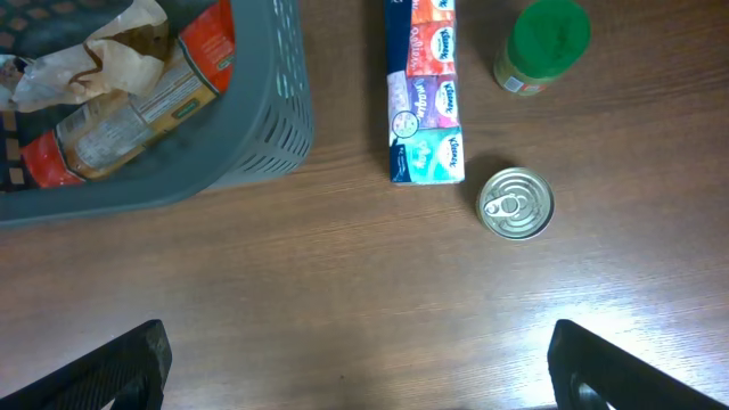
claw alignment to the tissue pack (m; positive means right and down): [+0.061, -0.020]
shift to point the jaws at the green lid (m; count right and down as positive): [+0.166, -0.062]
gripper lateral delta to the tin can (m; use signs: + is right): +0.159
the tin can offset from fingertips along pointing direction (m): 0.280
